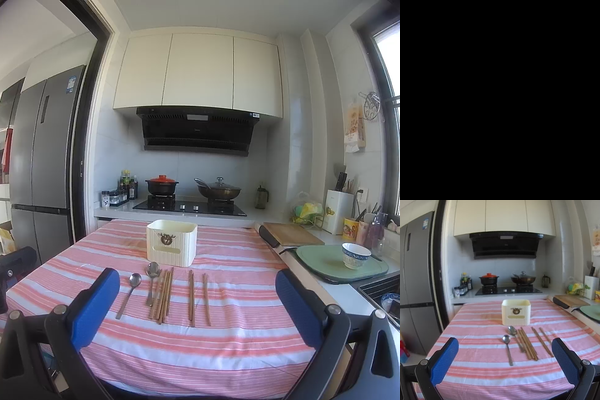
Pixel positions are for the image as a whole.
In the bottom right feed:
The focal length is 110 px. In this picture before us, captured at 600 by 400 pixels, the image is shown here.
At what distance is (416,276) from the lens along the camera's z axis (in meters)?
0.929

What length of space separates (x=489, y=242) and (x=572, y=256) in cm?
106.2

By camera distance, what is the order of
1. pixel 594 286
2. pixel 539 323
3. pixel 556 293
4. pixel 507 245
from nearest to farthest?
1. pixel 539 323
2. pixel 594 286
3. pixel 556 293
4. pixel 507 245

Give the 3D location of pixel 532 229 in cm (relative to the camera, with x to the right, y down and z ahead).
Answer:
(38.0, -85.2, 109.7)

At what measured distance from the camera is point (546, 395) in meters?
0.217

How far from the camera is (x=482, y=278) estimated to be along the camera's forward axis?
4.241 feet

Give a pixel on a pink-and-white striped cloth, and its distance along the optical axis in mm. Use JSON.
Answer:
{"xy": [477, 369], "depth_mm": 324}

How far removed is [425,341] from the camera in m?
1.133

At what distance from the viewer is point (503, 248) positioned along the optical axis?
4.475 ft

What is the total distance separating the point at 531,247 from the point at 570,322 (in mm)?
1154

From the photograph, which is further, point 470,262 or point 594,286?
point 470,262

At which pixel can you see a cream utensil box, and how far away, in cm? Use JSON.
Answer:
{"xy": [516, 312], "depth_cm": 60.0}

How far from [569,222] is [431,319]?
6.735ft

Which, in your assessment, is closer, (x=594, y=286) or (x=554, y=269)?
(x=594, y=286)

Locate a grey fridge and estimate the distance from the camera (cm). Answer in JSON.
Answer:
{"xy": [410, 281], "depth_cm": 93.7}

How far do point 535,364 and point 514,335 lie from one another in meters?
0.214

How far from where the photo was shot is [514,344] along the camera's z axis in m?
0.467

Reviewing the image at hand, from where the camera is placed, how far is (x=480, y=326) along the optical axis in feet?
2.090

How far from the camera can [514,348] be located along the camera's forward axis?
43.6 centimetres

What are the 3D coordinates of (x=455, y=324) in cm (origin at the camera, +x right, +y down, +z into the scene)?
(-28.7, 15.3, 65.1)
